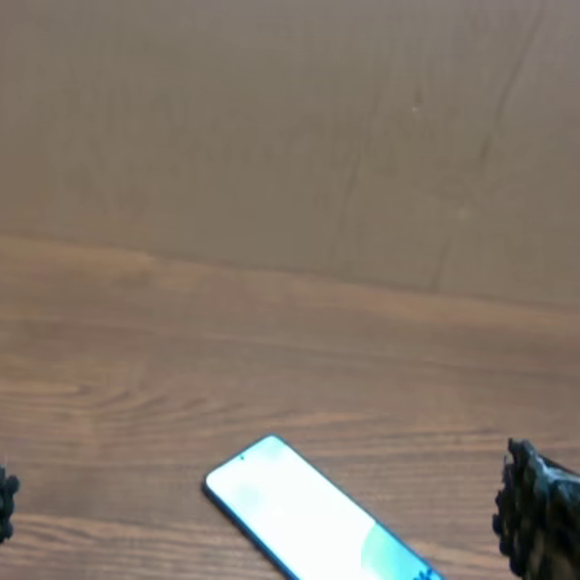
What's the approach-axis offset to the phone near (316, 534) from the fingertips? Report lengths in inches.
~6.5 in

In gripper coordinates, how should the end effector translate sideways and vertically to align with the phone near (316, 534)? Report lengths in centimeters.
3.8 cm right, 22.0 cm down

